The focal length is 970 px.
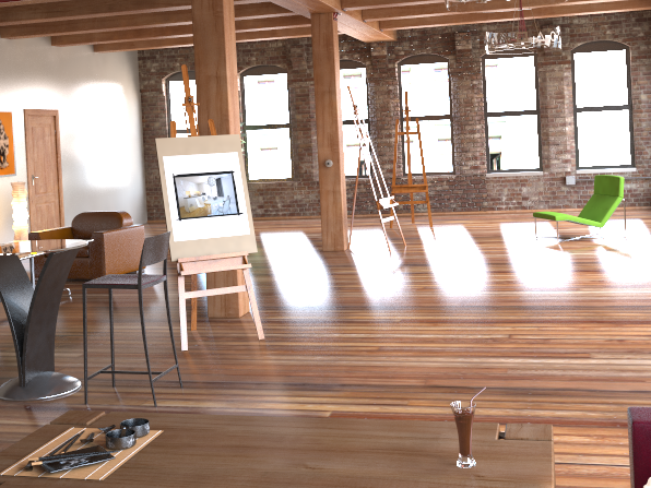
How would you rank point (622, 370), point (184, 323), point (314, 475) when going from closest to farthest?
point (314, 475), point (622, 370), point (184, 323)

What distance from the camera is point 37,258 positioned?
36.2 feet

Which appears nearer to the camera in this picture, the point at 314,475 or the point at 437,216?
the point at 314,475

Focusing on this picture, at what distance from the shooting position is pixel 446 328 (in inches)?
297

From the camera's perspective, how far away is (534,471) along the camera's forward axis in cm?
286

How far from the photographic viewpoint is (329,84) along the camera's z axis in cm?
1235

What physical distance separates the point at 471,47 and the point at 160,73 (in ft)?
19.0

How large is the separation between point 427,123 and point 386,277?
7454mm

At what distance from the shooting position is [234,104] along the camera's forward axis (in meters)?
8.27

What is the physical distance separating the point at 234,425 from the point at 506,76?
46.6 feet

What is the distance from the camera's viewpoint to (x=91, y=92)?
1607 cm

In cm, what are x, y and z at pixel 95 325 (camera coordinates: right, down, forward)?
(-196, 69, 826)

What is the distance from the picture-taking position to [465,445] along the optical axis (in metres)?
2.90

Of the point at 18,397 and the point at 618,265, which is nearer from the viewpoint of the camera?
the point at 18,397

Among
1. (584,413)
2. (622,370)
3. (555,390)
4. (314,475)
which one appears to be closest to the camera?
(314,475)

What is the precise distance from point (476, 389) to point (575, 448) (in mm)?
1125

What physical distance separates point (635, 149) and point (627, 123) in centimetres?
44

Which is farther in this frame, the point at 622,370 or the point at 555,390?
the point at 622,370

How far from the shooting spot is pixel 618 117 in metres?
16.4

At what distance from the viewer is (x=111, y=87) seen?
16859 millimetres

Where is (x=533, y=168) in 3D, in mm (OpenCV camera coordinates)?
(3576, -1307, 16808)

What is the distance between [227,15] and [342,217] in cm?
482

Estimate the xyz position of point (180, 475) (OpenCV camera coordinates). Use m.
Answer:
(-0.43, 0.68, 2.93)
